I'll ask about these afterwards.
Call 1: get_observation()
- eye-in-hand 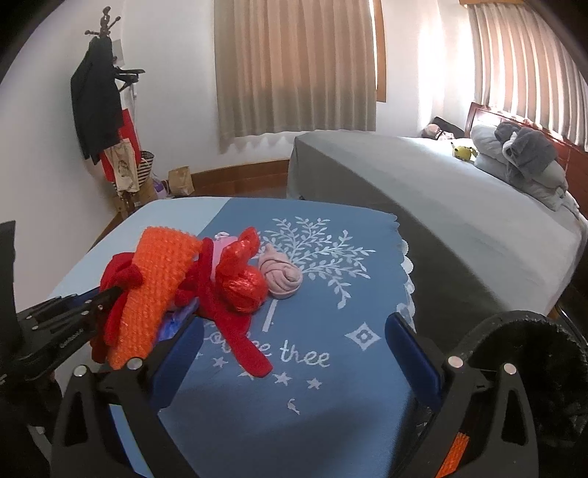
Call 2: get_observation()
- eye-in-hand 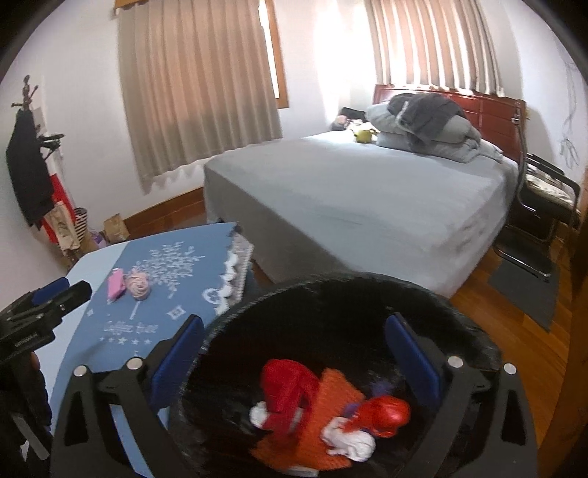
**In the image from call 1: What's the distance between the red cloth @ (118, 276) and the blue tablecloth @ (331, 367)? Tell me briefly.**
Roughly 20.4 cm in a straight line.

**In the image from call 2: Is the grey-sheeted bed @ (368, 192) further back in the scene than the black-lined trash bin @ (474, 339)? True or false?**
true

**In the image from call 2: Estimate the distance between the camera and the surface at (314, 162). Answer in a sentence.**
I'd say 103.9 cm.

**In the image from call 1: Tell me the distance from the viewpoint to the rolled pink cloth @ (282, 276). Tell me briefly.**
Close to 23.1 cm.

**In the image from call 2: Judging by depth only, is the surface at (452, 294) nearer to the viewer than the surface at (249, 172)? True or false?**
true

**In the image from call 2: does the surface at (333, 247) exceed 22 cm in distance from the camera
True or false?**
true

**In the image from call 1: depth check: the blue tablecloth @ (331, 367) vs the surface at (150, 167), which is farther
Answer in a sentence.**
The surface at (150, 167) is more distant.

